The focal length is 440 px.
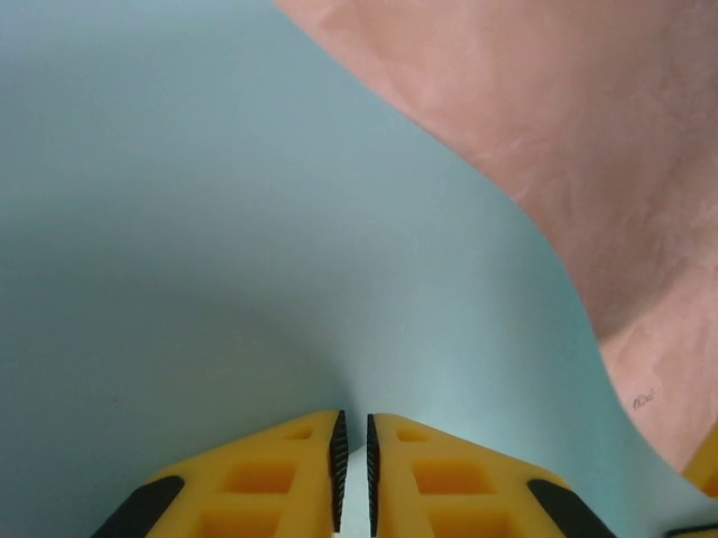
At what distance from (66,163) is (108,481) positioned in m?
0.052

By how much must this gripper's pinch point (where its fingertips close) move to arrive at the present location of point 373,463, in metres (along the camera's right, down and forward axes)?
(0.003, 0.001, -0.012)

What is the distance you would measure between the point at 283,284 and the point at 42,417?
0.143 feet

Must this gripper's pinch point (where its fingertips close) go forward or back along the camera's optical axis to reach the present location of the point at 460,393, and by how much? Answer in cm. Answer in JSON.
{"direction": "forward", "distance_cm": 1.8}

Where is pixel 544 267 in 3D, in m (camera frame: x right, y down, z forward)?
(0.054, -0.002, 0.122)

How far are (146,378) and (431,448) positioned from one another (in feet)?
0.161

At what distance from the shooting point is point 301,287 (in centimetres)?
8.6

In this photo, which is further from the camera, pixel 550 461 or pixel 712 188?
pixel 712 188

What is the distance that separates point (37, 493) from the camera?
2.68 inches

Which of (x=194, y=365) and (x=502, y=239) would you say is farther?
(x=502, y=239)

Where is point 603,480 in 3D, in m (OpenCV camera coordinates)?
(0.086, 0.071, 0.149)

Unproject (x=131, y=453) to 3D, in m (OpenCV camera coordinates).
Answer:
(-0.037, 0.031, 0.074)

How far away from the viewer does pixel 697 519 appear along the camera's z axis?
3.29 inches

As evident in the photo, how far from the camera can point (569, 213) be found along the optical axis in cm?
12.5

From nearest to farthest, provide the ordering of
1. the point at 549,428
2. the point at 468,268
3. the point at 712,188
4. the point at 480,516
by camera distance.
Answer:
the point at 480,516
the point at 468,268
the point at 549,428
the point at 712,188

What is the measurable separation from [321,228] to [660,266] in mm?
134

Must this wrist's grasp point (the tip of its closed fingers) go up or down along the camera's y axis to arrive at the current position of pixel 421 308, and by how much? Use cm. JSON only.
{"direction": "up", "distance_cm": 2.6}

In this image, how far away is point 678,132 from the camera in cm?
14.9

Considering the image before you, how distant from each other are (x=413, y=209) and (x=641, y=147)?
0.093 metres

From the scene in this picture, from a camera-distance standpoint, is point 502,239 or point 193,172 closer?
point 193,172

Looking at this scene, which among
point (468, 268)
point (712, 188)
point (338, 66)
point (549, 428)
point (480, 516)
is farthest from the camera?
point (712, 188)

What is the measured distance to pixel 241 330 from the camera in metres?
0.081

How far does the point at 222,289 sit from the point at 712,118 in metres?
0.185

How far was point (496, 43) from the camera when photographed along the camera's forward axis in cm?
10.3

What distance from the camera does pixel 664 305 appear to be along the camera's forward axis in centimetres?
16.0

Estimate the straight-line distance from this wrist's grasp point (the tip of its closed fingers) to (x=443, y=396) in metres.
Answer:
0.027

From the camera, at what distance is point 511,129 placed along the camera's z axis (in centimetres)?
10.9
